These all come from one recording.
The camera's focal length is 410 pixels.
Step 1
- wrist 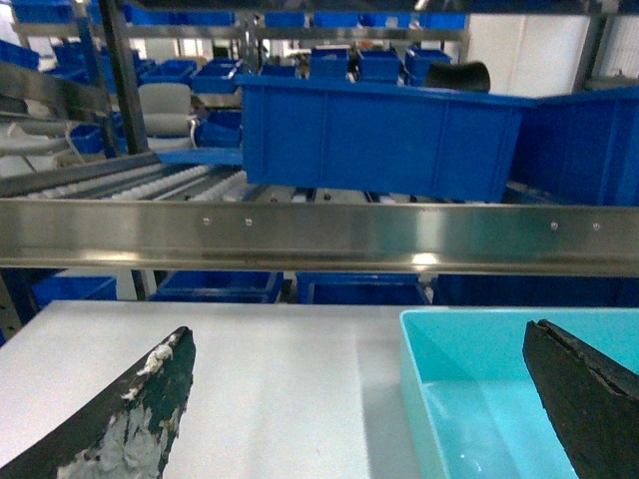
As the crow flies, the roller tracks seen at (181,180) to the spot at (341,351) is 0.621 m.
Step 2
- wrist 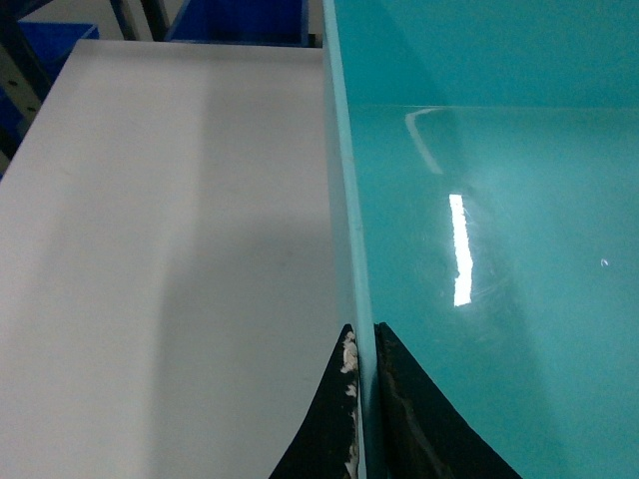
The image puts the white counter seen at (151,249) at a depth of 0.302 m.
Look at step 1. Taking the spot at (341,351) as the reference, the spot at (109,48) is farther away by 0.519 m.
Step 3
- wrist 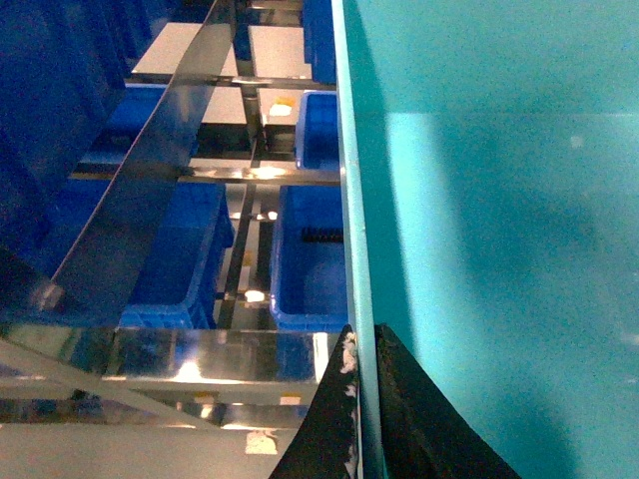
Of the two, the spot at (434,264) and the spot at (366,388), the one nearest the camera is the spot at (366,388).
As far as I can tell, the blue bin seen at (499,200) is 0.225 m from the camera.
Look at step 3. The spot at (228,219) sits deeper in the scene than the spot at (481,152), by 0.561 m.
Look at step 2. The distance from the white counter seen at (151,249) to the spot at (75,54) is 0.277 m.
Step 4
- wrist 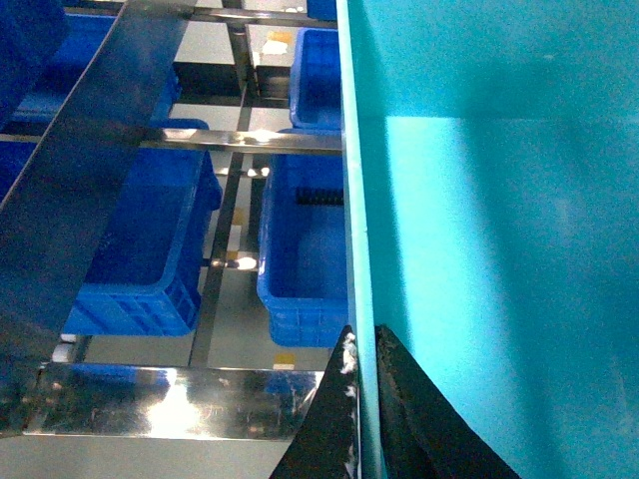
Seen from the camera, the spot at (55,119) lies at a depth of 0.253 m.
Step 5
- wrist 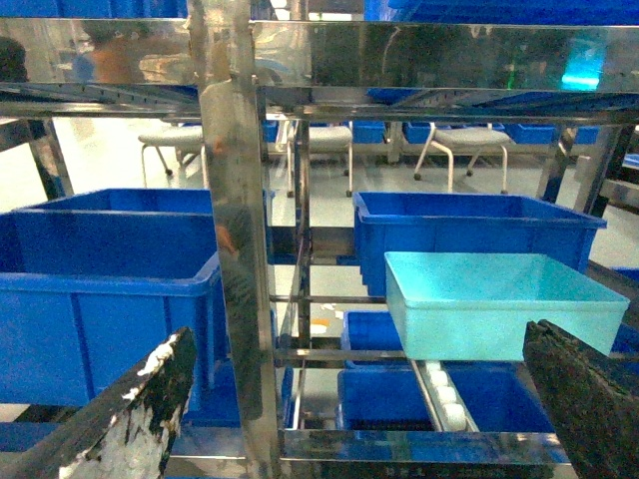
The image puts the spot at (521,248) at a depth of 0.815 m.
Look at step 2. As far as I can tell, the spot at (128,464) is 0.228 m from the camera.
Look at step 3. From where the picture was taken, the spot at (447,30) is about 0.206 m away.
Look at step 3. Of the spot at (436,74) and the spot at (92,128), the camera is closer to the spot at (436,74).
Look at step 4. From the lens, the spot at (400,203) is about 0.220 m away.
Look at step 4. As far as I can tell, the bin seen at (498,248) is 0.214 m from the camera.
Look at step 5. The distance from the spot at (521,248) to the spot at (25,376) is 0.830 m.
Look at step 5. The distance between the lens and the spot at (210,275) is 0.450 m.
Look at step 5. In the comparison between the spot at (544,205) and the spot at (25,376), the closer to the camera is the spot at (25,376).
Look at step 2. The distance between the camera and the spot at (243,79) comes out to 0.420 m.
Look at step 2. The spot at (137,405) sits 0.245 m from the camera.
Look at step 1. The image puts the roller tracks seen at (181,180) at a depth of 0.943 m.
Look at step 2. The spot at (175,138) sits 0.369 m from the camera.
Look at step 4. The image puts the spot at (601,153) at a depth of 0.242 m.
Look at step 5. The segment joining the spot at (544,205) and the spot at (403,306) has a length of 0.609 m.
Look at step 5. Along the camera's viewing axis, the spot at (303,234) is 1.107 m out.
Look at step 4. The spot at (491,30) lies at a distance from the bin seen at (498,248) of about 0.112 m.
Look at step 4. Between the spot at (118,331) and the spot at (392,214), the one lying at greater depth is the spot at (118,331).
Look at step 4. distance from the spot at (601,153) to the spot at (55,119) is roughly 0.335 m
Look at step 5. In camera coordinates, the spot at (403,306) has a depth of 0.595 m.
